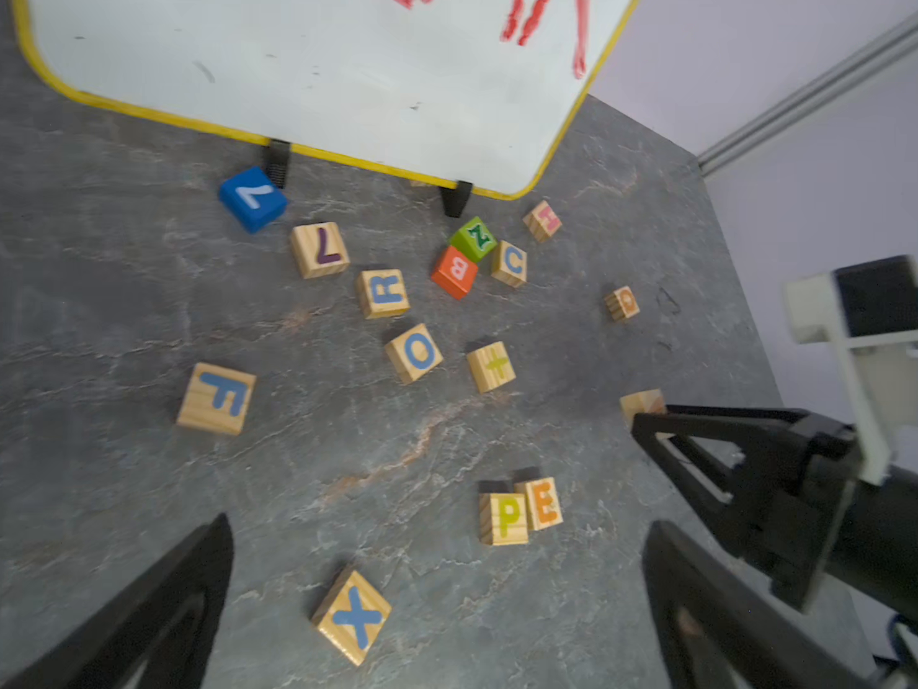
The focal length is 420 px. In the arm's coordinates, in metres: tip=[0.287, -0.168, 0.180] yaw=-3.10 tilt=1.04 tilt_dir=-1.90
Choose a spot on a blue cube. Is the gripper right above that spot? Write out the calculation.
Blue cube: at (252, 198)
Spot straight below the gripper: (260, 541)
Gap right in the picture ≈ -0.040 m
Gap up in the picture ≈ 0.184 m
Picture right, in the arm's axes = (cos(yaw), sin(yaw)) = (cos(-3.10), sin(-3.10)) = (-0.999, -0.042)
Picture up, in the arm's axes = (-sin(yaw), cos(yaw)) = (0.042, -0.999)
Move = gap right * picture right + gap up * picture up = -0.040 * (-0.999, -0.042) + 0.184 * (0.042, -0.999) = (0.048, -0.182) m
New position = tip + move = (0.287, -0.168) + (0.048, -0.182) = (0.335, -0.350) m
Length of the move = sqrt(0.048^2 + (-0.182)^2) = 0.188 m
Lined up (within 0.02 m)? 0.188 >= 0.02, so no
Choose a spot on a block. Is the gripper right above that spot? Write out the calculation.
Block: at (352, 615)
Spot straight below the gripper: (260, 541)
Gap right in the picture ≈ 0.050 m
Gap up in the picture ≈ -0.033 m
Picture right, in the arm's axes = (cos(yaw), sin(yaw)) = (cos(-3.10), sin(-3.10)) = (-0.999, -0.042)
Picture up, in the arm's axes = (-sin(yaw), cos(yaw)) = (0.042, -0.999)
Move = gap right * picture right + gap up * picture up = 0.050 * (-0.999, -0.042) + (-0.033) * (0.042, -0.999) = (-0.051, 0.031) m
New position = tip + move = (0.287, -0.168) + (-0.051, 0.031) = (0.236, -0.137) m
Length of the move = sqrt((-0.051)^2 + 0.031^2) = 0.060 m
Lined up (within 0.02 m)? 0.060 >= 0.02, so no
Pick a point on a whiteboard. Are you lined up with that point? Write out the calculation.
Whiteboard: at (298, 43)
Spot straight below the gripper: (260, 541)
Gap right in the picture ≈ -0.039 m, ignoring height (the point only appears right of the landing spot because of the viewpoint)
Gap up in the picture ≈ 0.251 m
Picture right, in the arm's axes = (cos(yaw), sin(yaw)) = (cos(-3.10), sin(-3.10)) = (-0.999, -0.042)
Picture up, in the arm's axes = (-sin(yaw), cos(yaw)) = (0.042, -0.999)
Move = gap right * picture right + gap up * picture up = -0.039 * (-0.999, -0.042) + 0.251 * (0.042, -0.999) = (0.050, -0.249) m
New position = tip + move = (0.287, -0.168) + (0.050, -0.249) = (0.337, -0.417) m
Length of the move = sqrt(0.050^2 + (-0.249)^2) = 0.254 m
Lined up (within 0.02 m)? 0.254 >= 0.02, so no
